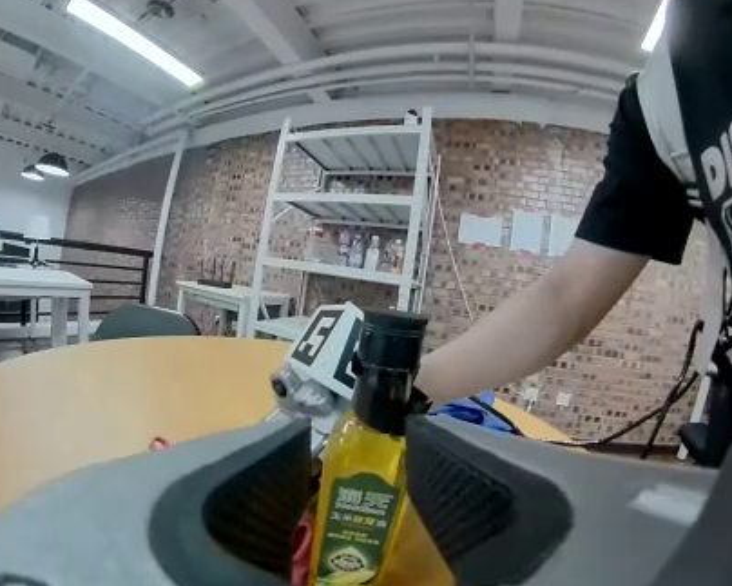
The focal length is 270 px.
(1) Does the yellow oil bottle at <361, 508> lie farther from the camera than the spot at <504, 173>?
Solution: no
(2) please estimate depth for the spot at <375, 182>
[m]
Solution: 2.114 m
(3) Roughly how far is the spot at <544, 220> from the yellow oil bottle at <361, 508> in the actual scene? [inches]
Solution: 83.3 in
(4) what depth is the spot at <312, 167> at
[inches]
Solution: 91.1 in
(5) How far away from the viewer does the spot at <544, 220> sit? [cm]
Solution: 170.5 cm
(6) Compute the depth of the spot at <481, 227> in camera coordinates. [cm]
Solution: 185.2 cm
